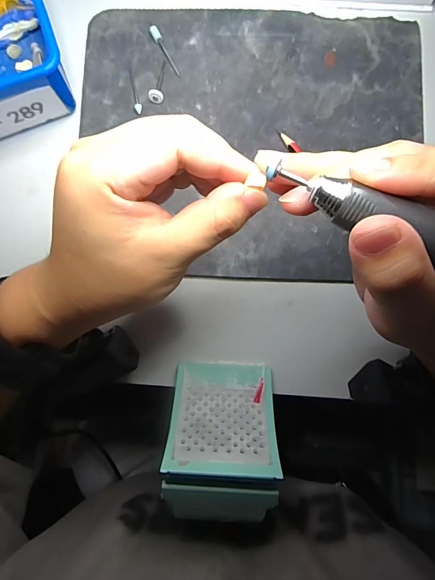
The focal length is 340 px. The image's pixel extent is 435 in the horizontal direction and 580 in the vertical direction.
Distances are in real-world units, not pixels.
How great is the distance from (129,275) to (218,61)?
0.250 meters

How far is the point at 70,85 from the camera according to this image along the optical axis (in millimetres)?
305

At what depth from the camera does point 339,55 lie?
0.305 metres

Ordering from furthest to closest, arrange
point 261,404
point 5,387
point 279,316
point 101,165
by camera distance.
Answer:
point 279,316 → point 261,404 → point 5,387 → point 101,165

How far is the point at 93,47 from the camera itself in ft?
1.009

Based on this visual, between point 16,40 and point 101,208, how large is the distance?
280 millimetres

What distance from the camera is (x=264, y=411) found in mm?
255

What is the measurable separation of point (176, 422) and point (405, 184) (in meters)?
0.205

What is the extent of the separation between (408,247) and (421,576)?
24.5cm

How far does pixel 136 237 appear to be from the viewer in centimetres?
15.2

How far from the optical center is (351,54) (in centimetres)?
30.5

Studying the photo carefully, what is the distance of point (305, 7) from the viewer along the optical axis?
310 millimetres

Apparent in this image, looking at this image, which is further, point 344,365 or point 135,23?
point 135,23

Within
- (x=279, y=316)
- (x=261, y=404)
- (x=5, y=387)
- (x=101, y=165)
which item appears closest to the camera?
(x=101, y=165)

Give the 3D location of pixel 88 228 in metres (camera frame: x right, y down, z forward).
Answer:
(-0.055, -0.026, 0.145)

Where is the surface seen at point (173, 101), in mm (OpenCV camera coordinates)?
(-38, -165, 301)

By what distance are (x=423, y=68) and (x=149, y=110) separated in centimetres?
24.9

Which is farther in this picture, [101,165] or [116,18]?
[116,18]

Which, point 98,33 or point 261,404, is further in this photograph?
point 98,33

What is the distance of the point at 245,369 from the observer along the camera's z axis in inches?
10.92

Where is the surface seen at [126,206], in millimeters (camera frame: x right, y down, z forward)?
(-39, -35, 146)

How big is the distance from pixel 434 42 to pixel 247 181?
0.988ft

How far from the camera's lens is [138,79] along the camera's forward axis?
0.999 ft
